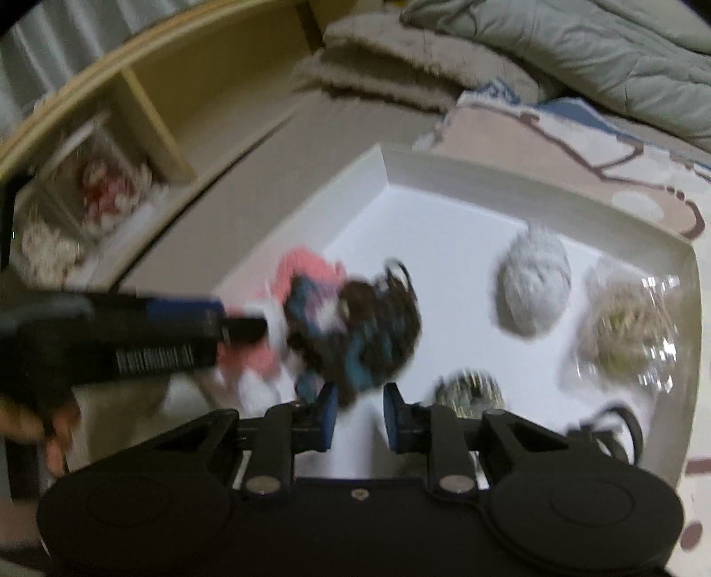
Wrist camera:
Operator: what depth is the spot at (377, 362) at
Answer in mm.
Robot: 187 millimetres
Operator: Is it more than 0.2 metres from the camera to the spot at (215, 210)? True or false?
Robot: True
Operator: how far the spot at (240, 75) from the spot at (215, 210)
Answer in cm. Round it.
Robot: 51 centimetres
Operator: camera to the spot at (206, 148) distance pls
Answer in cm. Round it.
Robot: 59 centimetres
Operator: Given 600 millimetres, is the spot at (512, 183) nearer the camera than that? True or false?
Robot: True
